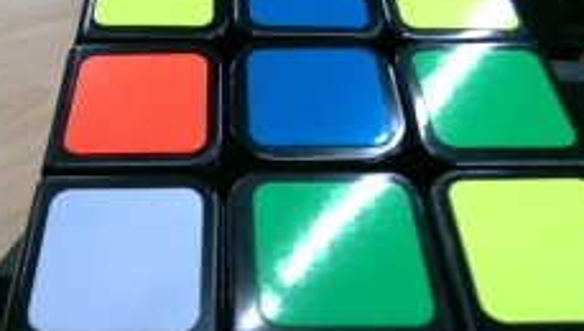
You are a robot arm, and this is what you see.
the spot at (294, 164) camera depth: 2.8in
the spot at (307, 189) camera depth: 2.7in
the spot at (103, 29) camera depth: 3.2in
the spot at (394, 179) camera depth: 2.8in
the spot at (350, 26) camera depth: 3.4in
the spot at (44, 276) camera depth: 2.3in
